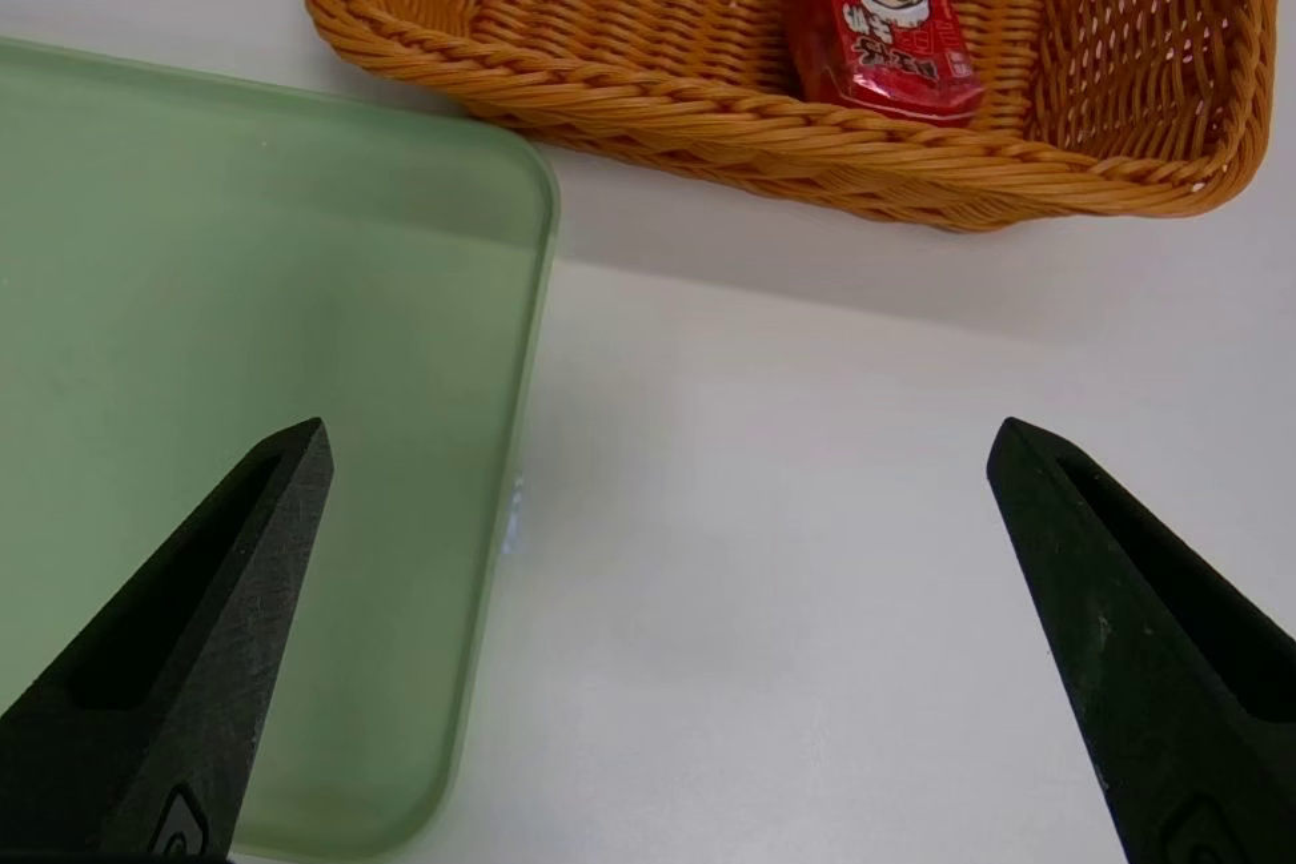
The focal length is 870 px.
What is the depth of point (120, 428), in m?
0.308
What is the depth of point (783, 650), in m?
0.305
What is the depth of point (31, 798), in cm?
6.3
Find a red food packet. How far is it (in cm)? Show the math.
Position in the image: (894, 55)
Endpoints: (794, 63), (971, 63)
Size in pixels = 971 − 794 = 177 px
Real size ≈ 5.8 cm
Distance from the camera = focal length × real size ÷ size in pixels = 870 × 5.8 ÷ 177 = 28.5 cm
